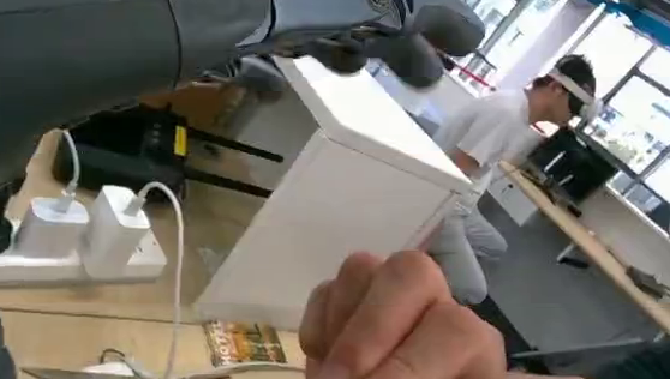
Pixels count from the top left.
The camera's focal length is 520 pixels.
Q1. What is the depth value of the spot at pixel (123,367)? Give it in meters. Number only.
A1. 0.415

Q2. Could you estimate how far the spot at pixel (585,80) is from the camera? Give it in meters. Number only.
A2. 1.997

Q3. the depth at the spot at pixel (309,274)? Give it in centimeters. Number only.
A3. 53.9

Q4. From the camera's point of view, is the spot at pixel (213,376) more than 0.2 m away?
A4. Yes

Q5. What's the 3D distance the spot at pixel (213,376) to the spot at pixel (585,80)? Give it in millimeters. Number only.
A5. 1978

